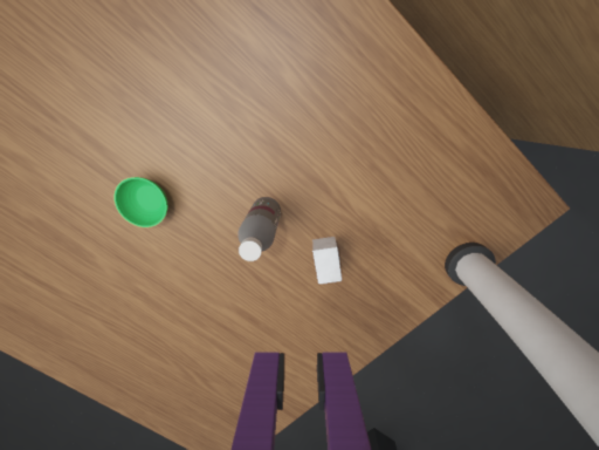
Question: Are the camera and point x=43, y=293 less than 400 millimeters apart?
Answer: No.

Question: How far does the camera sit from the box at x=326, y=260? Tell me briefly.
Answer: About 536 millimeters.

Question: Estimate the distance from the camera to the bowl at x=140, y=202. Tell me briefly.
Answer: The depth is 552 millimeters.

Question: closer one? the bottle at x=259, y=227 / point x=358, y=359
Tell me briefly.
Answer: That would be the bottle at x=259, y=227.

